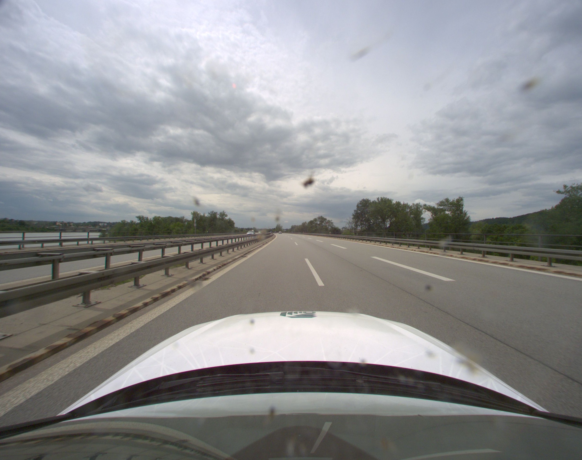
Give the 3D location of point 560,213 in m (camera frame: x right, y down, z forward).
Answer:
(80.47, -4.48, 66.09)

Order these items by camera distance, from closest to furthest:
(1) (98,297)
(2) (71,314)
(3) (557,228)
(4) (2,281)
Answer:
(2) (71,314) → (1) (98,297) → (4) (2,281) → (3) (557,228)

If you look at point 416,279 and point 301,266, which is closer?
point 416,279

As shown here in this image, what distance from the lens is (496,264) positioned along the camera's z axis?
8.92 meters

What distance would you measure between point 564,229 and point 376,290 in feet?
310

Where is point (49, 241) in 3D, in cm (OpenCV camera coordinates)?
(-1854, 94, 1640)

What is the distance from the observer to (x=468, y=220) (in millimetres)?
79682

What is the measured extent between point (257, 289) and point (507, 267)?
9.12 m

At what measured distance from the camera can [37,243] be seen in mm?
15490

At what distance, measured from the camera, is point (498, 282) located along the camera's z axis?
19.6 feet

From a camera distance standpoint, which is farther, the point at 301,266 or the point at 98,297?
the point at 301,266

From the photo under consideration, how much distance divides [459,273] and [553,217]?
312 feet

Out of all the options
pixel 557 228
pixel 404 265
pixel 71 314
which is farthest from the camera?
pixel 557 228

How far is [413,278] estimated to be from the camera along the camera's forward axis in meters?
6.76

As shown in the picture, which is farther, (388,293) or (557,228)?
(557,228)

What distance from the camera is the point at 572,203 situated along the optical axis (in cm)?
7608

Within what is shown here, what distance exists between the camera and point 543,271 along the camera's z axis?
730 centimetres

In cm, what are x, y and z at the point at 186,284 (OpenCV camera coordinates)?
(-313, 158, 628)

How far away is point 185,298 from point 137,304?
905 millimetres

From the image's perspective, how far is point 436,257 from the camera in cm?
1126

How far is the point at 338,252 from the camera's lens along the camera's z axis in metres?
15.3

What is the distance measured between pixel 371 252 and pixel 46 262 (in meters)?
14.6

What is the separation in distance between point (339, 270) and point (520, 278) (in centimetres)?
521
